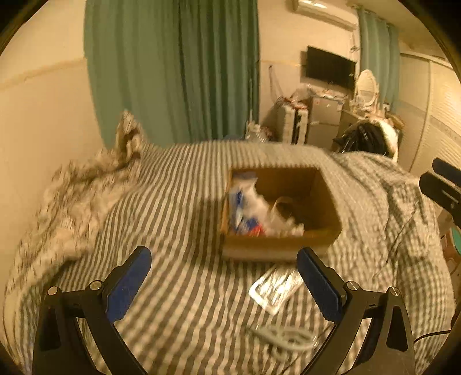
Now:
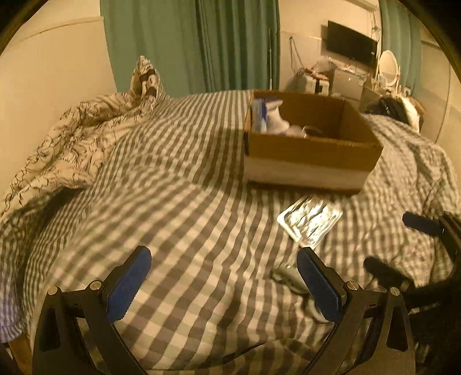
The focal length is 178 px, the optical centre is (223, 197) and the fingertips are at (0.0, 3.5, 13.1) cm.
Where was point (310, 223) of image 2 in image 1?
[275, 293]
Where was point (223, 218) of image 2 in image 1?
[208, 299]
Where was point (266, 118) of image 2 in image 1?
[241, 202]
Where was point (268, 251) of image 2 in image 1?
[243, 316]
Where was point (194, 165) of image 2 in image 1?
[182, 245]
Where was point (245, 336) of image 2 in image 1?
[229, 373]
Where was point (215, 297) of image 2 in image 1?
[208, 354]
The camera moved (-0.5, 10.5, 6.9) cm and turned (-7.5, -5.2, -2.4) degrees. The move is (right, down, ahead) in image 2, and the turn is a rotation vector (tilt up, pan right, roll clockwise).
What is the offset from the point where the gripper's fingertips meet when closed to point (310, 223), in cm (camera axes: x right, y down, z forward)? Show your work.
Match in image 1: (275, 293)
Lens distortion: too large to triangulate
Depth by eye ~ 23.0 cm
Right of the camera ~ 12.4 cm
Down from the camera ~ 3.7 cm
From the fingertips = (right, down, depth) - fingertips = (12.4, 3.7, 23.0) - (0.0, 3.5, 13.1) = (12.4, 0.2, 9.9) cm
Between the fingers? no
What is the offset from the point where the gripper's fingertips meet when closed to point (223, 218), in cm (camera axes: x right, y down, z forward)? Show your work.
Match in image 1: (208, 299)
Lens distortion: too large to triangulate
Depth by eye ~ 20.2 cm
Right of the camera = (x - centre x) * depth / focal length = (223 - 223) * 20.2 / 178 = 0.0 cm
Down from the camera = (y - centre y) * depth / focal length = (218 - 197) * 20.2 / 178 = 2.4 cm
From the fingertips = (right, down, depth) - fingertips = (0.0, 2.4, 20.2) - (0.0, 3.5, 13.1) = (0.0, -1.1, 7.1) cm
Between the fingers? no
